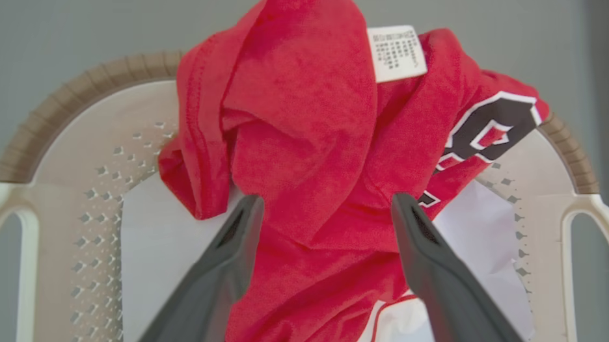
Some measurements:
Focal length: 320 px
[request] camera to point (x=41, y=95) distance pls
In centimeters, please.
[reply] 27.8 centimetres
[request] how far between point (x=360, y=0) and the basket near (x=66, y=124)
In centimeters, please.
[reply] 30.6 centimetres
[request] What is the depth value of point (x=421, y=272) (centimeters)?
[reply] 7.8 centimetres
[request] depth of point (x=35, y=329)
In centimeters, please.
[reply] 14.1 centimetres
